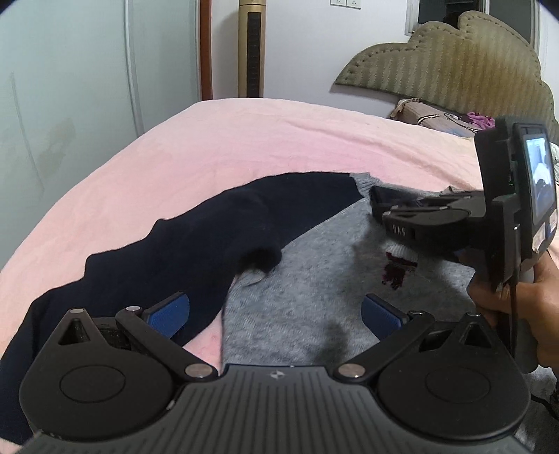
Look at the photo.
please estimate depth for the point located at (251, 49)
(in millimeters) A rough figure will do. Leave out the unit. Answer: 1050
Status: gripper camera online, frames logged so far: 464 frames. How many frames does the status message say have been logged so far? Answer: The status message says 464 frames have been logged so far.
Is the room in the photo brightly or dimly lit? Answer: The room is brightly lit.
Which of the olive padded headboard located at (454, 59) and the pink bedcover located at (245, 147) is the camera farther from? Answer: olive padded headboard
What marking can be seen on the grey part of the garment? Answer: There is a dark reddish-brown patch on the grey fabric.
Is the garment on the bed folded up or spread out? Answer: Spread out
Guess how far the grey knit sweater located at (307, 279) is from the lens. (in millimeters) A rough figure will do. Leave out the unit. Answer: 223
